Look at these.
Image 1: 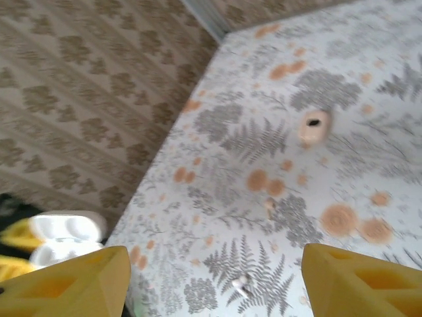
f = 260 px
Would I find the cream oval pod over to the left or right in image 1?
right
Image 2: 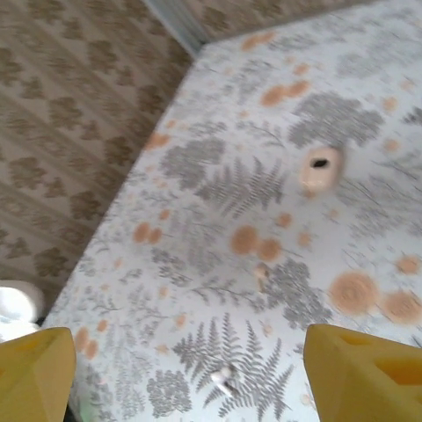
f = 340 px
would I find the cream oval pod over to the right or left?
right
